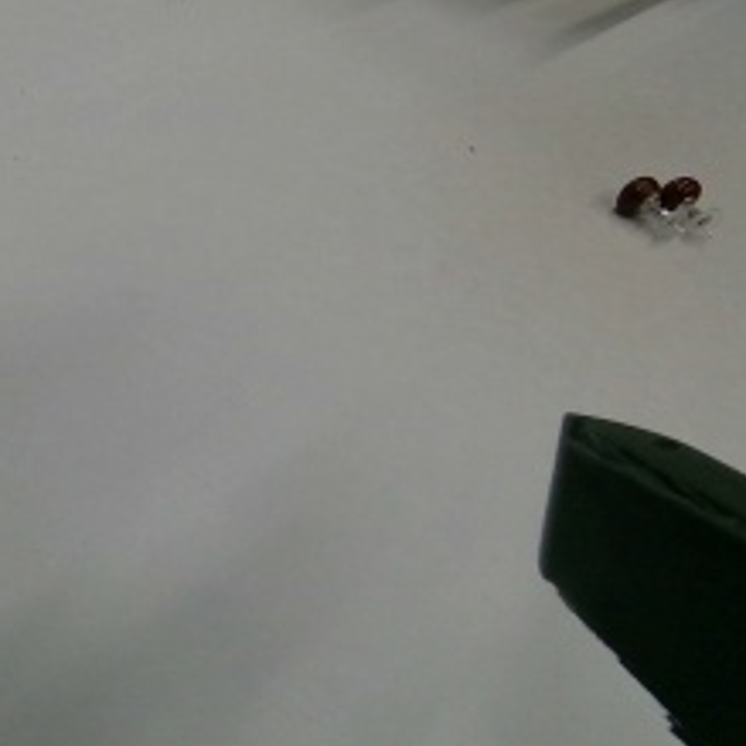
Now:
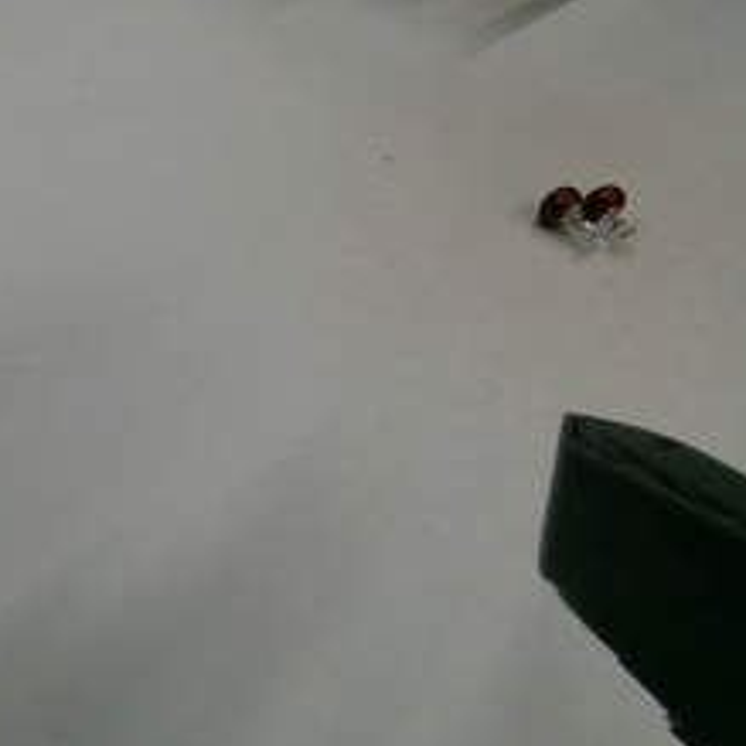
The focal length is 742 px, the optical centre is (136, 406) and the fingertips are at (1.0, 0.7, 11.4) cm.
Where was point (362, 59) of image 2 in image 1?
[446, 58]
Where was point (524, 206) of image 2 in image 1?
[603, 195]
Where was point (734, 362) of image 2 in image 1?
out of view
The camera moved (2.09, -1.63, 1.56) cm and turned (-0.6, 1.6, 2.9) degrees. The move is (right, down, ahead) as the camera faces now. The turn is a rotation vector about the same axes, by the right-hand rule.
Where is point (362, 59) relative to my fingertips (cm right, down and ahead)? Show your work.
Match in image 1: (446, 58)
Lens distortion: small
Without the rotation = (446, 58) rotated by (0.6, -1.6, -2.9) degrees = (405, 38)
Shift in x = 405 - 362 = 43 px
Pixels from centre = 405 - 136 = 269 px
Depth = (focal length × move right - pixels from centre × move ahead) / shift = (742 × 2.09 - 269 × 1.56) / 43 = (1550.78 - 419.64) / 43 = 1131.14 / 43 = 26.3 cm
Right of the camera = (x - centre x) × depth / focal length = (362 - 136) × 26.3 / 742 = 8.0 cm
Down from the camera = (y - centre y) × depth / focal length = (59 - 406) × 26.3 / 742 = -12.3 cm
From the fingertips = (right, down, depth) - fingertips = (8.0, -12.3, 26.3) - (1.0, 0.7, 11.4) = (7.0, -13.0, 14.9) cm
Would the fingertips close on that exact spot? no
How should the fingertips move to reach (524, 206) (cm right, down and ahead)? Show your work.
Match in image 1: (603, 195)
Lens distortion: small
Without the rotation = (603, 195) rotated by (0.6, -1.6, -2.9) degrees = (565, 168)
Shift in x = 565 - 524 = 41 px
Pixels from centre = 565 - 136 = 429 px
Depth = (focal length × move right - pixels from centre × move ahead) / shift = (742 × 2.09 - 429 × 1.56) / 41 = (1550.78 - 669.24) / 41 = 881.54 / 41 = 21.5 cm
Right of the camera = (x - centre x) × depth / focal length = (524 - 136) × 21.5 / 742 = 11.2 cm
Down from the camera = (y - centre y) × depth / focal length = (206 - 406) × 21.5 / 742 = -5.8 cm
From the fingertips = (right, down, depth) - fingertips = (11.2, -5.8, 21.5) - (1.0, 0.7, 11.4) = (10.2, -6.5, 10.1) cm
Would the fingertips close on that exact spot? no
